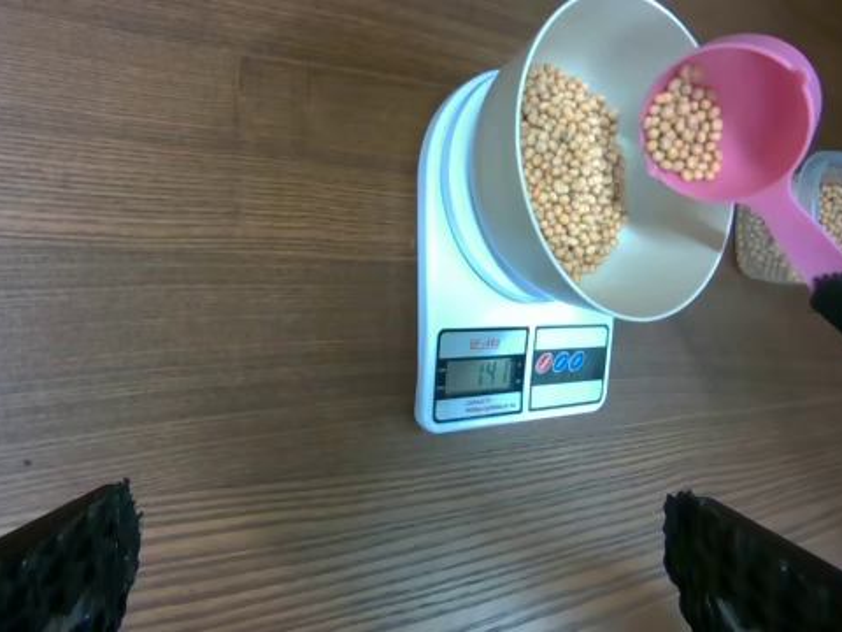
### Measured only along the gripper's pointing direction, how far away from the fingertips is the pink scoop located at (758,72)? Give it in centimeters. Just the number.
19

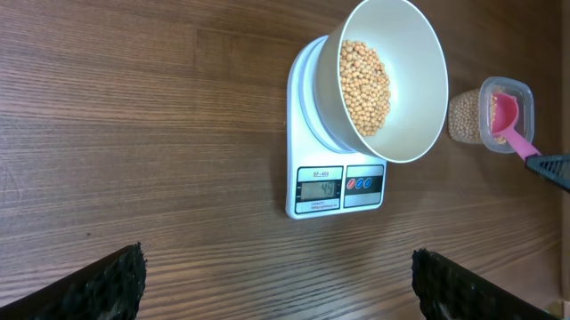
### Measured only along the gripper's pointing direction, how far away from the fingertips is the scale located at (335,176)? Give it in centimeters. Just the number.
24

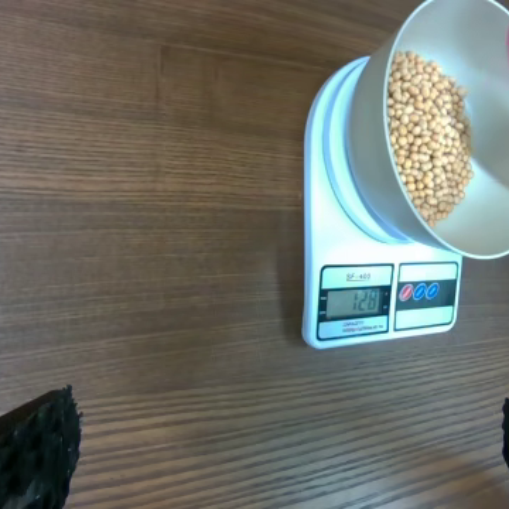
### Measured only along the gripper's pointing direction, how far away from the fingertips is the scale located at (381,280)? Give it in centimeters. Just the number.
24

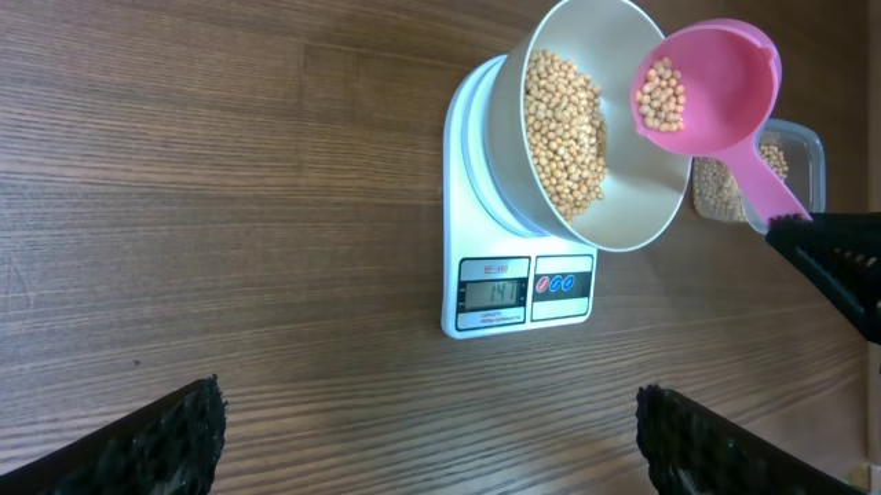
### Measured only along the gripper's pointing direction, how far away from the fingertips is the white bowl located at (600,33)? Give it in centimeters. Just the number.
28

